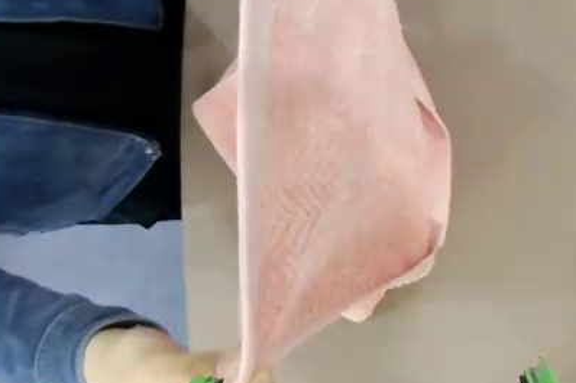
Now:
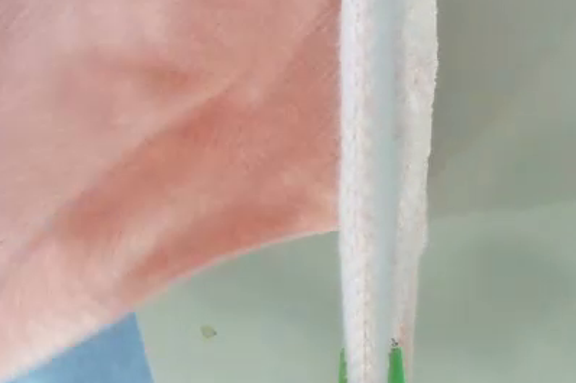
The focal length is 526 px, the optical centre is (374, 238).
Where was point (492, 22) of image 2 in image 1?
[480, 115]
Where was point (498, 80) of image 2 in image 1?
[485, 161]
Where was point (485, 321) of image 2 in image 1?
[476, 366]
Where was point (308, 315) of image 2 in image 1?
[330, 354]
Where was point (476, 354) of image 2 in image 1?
out of view
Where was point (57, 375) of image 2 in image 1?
out of view
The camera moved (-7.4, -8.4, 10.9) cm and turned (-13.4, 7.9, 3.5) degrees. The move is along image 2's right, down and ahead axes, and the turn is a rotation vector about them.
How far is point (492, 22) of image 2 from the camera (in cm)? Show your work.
In image 1: (480, 115)
Lens distortion: too large to triangulate
Estimated depth ≈ 42.8 cm
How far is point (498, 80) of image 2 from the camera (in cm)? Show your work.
In image 1: (485, 161)
Lens distortion: too large to triangulate
Estimated depth ≈ 44.5 cm
